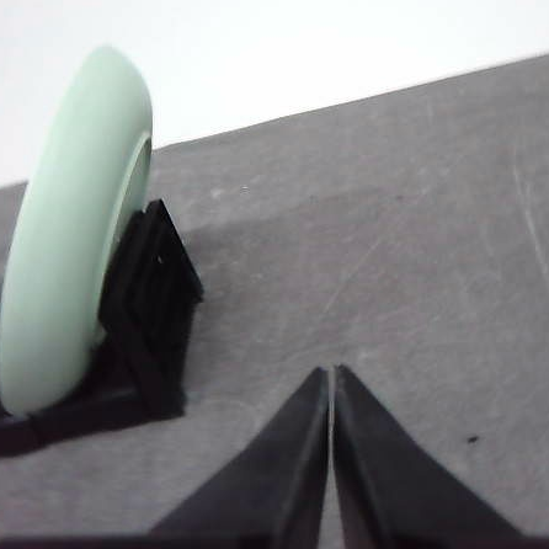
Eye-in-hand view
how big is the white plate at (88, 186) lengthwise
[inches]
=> About 6.9 in.
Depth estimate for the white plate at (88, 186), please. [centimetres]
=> About 23.2 cm.
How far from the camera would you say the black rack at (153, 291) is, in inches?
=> About 12.4 in.
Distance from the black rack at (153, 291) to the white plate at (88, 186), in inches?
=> About 3.8 in.
